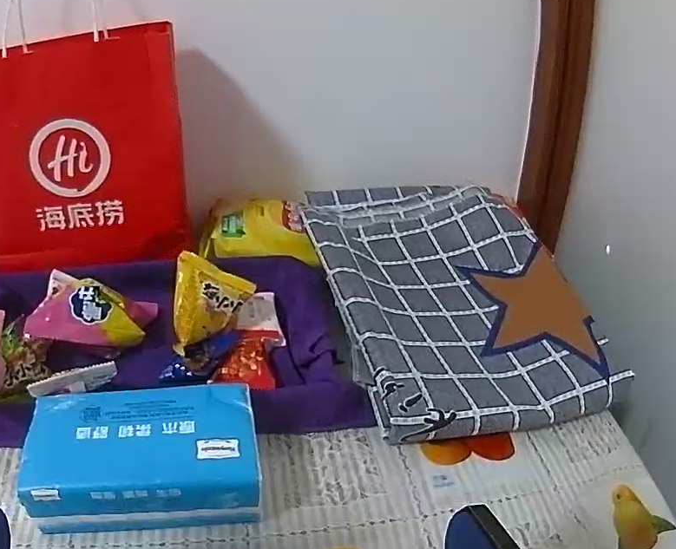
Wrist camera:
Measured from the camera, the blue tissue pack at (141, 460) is 0.291 m away.
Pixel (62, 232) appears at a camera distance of 0.509 m.
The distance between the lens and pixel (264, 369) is 0.431 m.
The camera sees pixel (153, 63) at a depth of 0.443 m.
